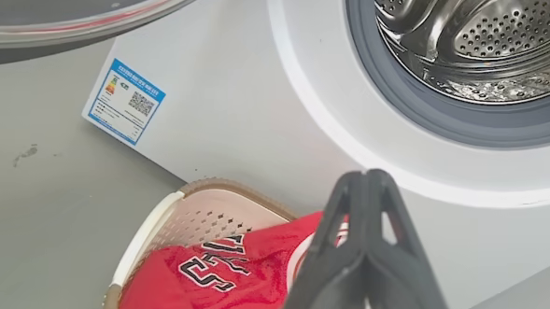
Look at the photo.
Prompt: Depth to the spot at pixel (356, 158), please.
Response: 55cm.

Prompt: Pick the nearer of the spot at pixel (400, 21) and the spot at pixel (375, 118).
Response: The spot at pixel (375, 118).

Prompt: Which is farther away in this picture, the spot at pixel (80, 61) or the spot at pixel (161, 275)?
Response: The spot at pixel (80, 61).

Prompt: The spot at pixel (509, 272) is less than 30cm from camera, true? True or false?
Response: False.

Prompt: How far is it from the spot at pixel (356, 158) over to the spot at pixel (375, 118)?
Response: 6cm.

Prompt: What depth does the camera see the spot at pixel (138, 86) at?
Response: 59cm.

